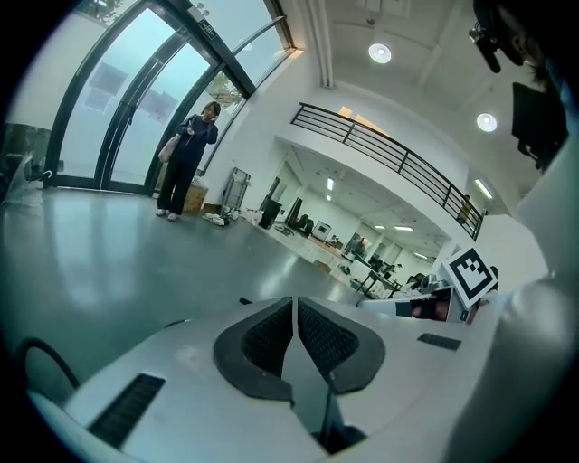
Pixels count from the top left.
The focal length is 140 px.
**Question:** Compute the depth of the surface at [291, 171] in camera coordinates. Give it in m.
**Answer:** 6.043 meters

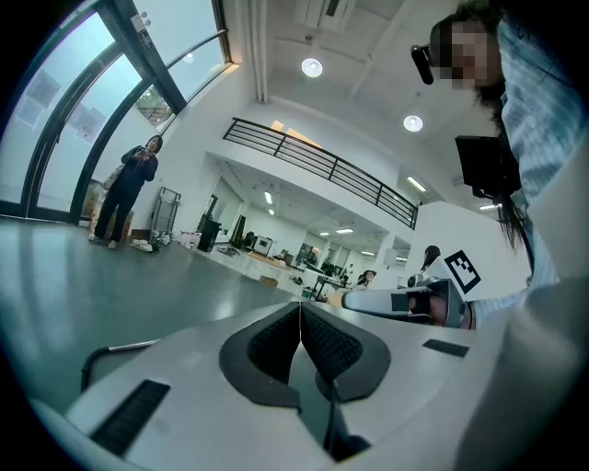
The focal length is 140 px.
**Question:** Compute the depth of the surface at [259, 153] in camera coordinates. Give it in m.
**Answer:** 3.098 meters

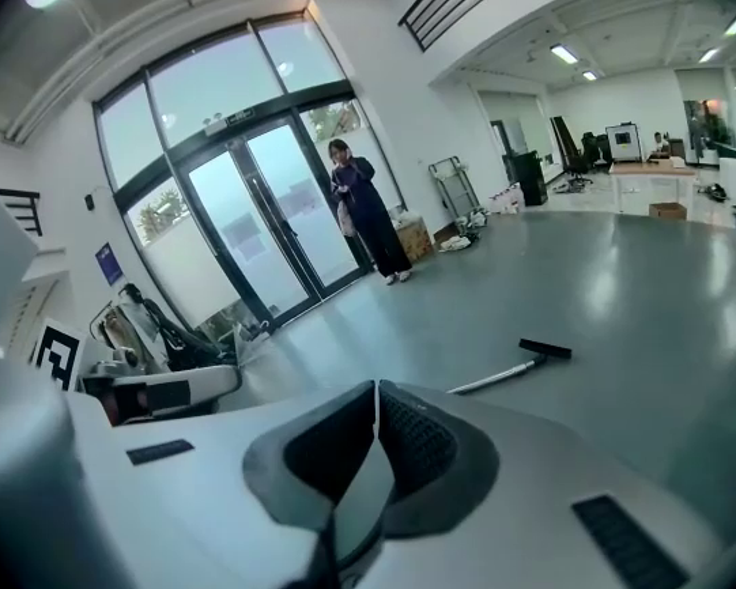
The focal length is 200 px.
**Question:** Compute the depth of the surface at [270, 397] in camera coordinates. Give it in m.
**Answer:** 1.580 meters

